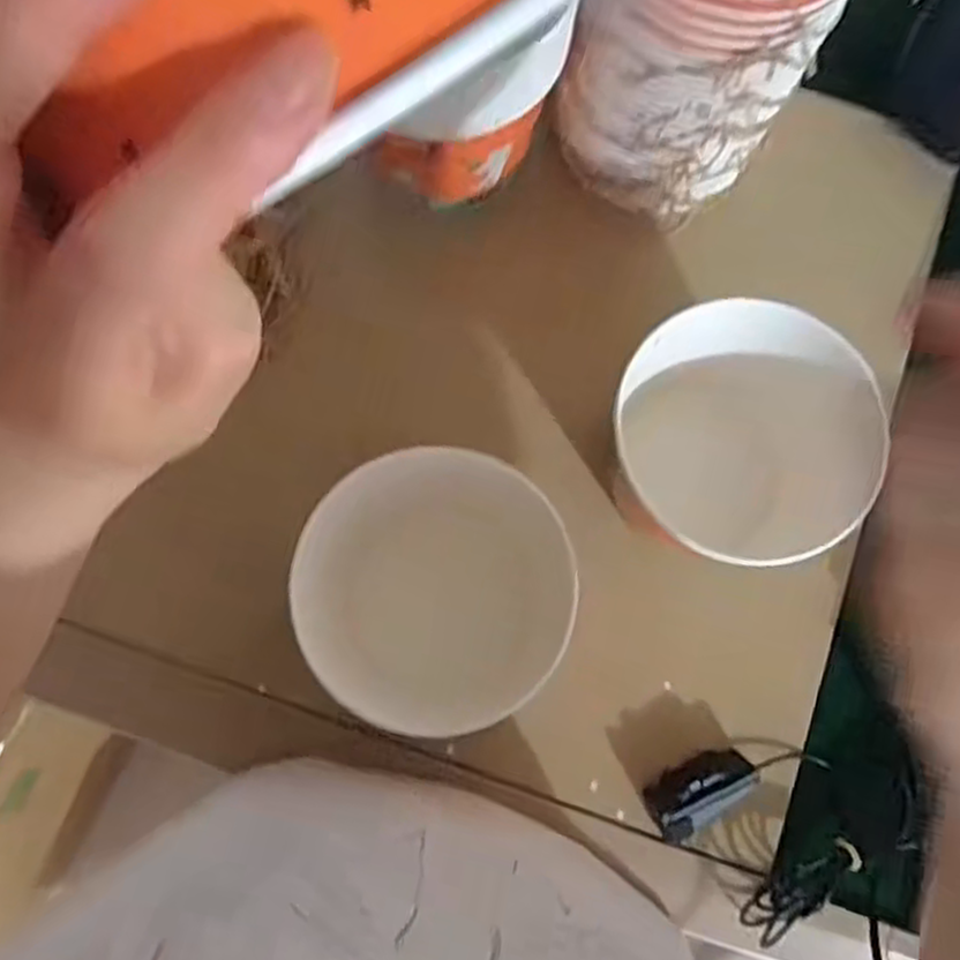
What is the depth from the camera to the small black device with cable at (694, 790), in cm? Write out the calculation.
Opposite edges: (653, 821), (746, 758)
Real span across the line of sight ≈ 7.7 cm
Span in pixels = √((746 - 653)² + (821 - 758)²) = 112 px
Focal length ≈ 830 px
Depth = focal length · real span / span in pixels = 830 · 7.7 / 112 = 57.1 cm
